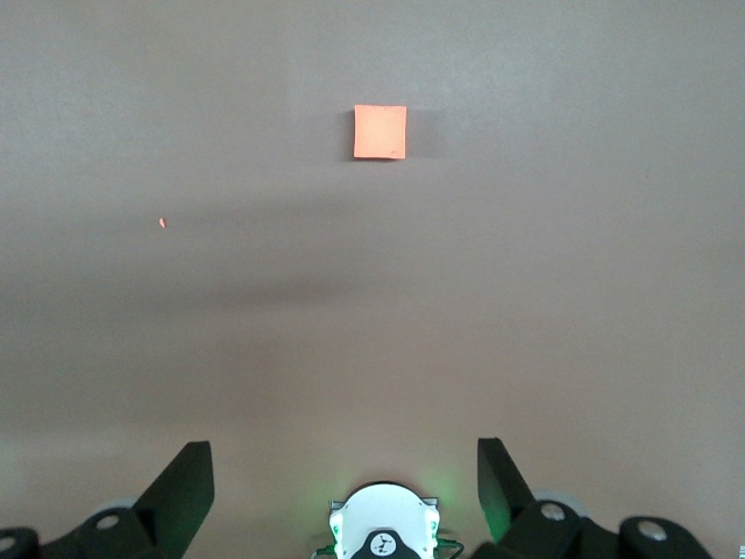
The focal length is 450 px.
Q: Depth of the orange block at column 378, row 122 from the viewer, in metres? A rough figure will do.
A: Somewhere near 0.54 metres.
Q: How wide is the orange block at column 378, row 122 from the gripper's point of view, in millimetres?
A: Something like 59 millimetres.
